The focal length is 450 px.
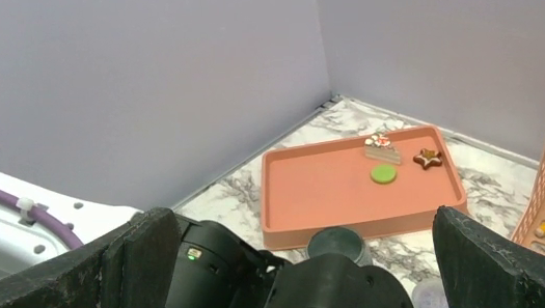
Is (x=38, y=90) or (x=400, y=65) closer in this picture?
(x=38, y=90)

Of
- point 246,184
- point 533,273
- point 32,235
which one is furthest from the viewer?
point 246,184

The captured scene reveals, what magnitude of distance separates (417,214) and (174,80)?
489 mm

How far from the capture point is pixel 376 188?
77.7 centimetres

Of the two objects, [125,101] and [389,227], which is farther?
[125,101]

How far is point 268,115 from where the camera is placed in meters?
1.019

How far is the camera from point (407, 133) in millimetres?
858

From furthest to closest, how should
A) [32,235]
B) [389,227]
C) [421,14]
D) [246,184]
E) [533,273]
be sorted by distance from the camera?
[246,184], [421,14], [389,227], [32,235], [533,273]

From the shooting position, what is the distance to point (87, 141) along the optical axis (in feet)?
2.561

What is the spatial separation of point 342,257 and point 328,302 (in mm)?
29

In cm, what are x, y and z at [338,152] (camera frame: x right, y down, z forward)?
(13.2, -0.2, 87.8)

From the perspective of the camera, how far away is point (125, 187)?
854 mm

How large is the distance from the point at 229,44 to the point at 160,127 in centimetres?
20.8

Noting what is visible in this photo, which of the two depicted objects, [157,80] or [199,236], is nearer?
[199,236]

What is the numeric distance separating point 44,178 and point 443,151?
2.217ft

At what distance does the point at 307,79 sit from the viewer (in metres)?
1.061

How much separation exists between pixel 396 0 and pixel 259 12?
27.0 cm

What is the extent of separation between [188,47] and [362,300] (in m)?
0.695

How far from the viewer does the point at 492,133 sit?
80.8 cm

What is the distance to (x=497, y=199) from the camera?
28.01 inches

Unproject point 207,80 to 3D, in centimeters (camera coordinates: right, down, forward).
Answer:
(-12.3, -14.2, 88.8)

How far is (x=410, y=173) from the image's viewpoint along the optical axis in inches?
30.88

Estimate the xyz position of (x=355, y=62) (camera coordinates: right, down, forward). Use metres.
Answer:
(0.188, -0.205, 1.000)
